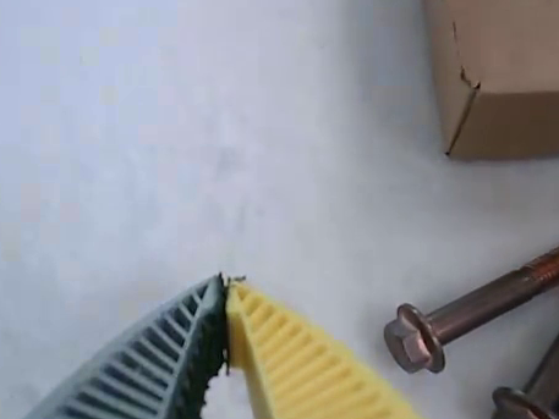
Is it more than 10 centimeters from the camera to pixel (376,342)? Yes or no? yes
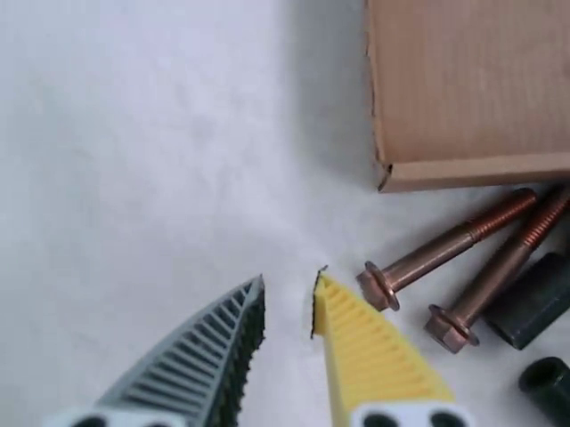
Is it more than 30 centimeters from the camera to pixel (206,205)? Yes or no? no
